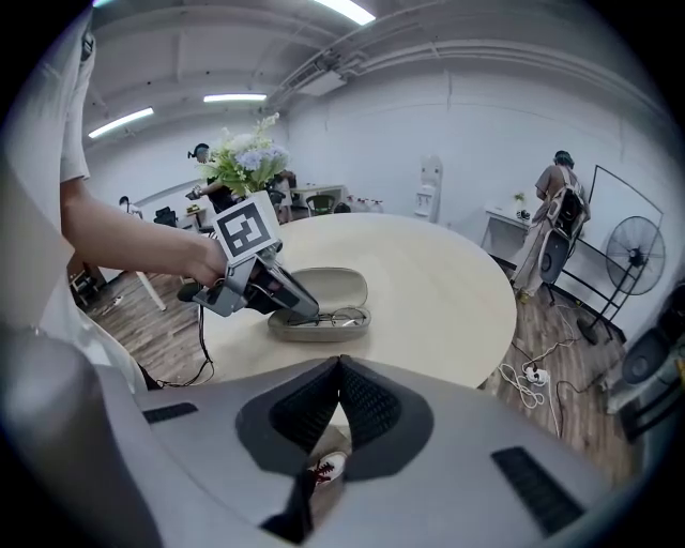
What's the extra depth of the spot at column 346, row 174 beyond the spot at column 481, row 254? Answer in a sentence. That's about 101.3 inches.
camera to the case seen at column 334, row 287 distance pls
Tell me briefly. Maybe 13.1 inches.
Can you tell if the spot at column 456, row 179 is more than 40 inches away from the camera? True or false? true
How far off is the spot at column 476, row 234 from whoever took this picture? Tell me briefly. About 77.8 inches from the camera.
